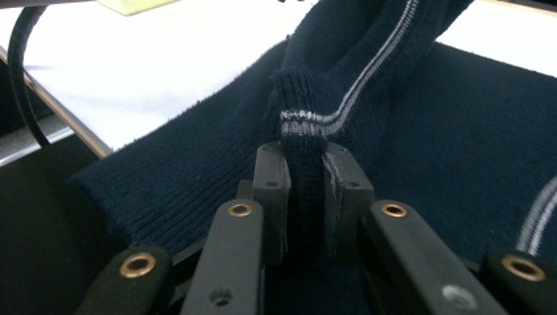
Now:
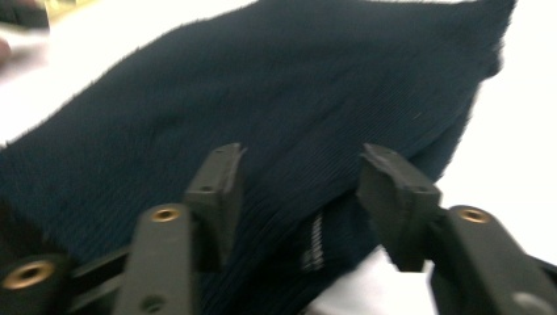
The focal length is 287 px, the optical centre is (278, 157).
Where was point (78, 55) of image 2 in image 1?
[184, 46]
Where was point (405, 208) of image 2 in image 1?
on the gripper
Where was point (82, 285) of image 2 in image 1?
on the gripper
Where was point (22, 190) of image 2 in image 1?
[152, 229]
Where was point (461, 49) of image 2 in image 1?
out of view
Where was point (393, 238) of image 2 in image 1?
on the gripper
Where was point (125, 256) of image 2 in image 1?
on the gripper
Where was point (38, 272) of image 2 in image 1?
on the gripper
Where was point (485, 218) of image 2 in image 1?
on the gripper
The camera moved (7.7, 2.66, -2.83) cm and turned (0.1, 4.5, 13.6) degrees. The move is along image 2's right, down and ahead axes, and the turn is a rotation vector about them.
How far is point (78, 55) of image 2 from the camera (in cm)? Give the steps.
Match in image 1: (184, 46)
Lens distortion: small
With the camera's turn undone = (184, 46) rotated by (-0.1, -4.5, -13.6) degrees = (134, 72)
Shift in x = 134 − 78 = 56 px
Pixels from centre = 134 − 278 = -144 px
Depth = (focal length × move right − pixels from centre × move ahead) / shift = (287 × 7.7 − (-144) × (-2.83)) / 56 = (2209.9 − 407.52) / 56 = 1802.38 / 56 = 32.2 cm
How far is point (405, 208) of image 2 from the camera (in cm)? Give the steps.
Match in image 1: it moves with the camera, so can't triangulate
Depth ≈ 7.3 cm
